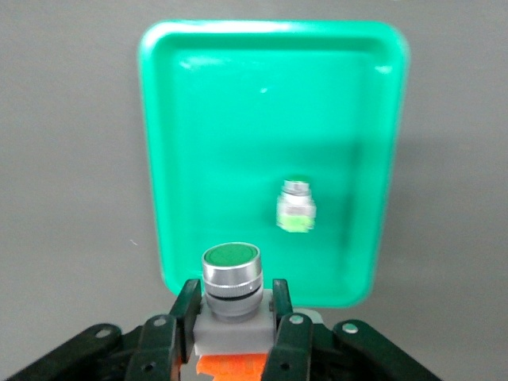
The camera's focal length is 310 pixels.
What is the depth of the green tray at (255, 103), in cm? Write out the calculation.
True span ~ 31.3 cm
Opposite edges: (272, 281), (274, 22)
Span in pixels = sqrt((274 - 272)**2 + (281 - 22)**2) = 259 px
Depth = focal length * true span / span in pixels = 310 * 31.3 / 259 = 37.5 cm
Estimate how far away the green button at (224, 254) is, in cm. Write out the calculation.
True span ~ 2.4 cm
Opposite edges: (205, 254), (256, 254)
Span in pixels = 256 - 205 = 51 px
Depth = focal length * true span / span in pixels = 310 * 2.4 / 51 = 14.6 cm
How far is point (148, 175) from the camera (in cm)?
37.8
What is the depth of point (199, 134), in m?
0.357
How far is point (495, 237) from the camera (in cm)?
38.4
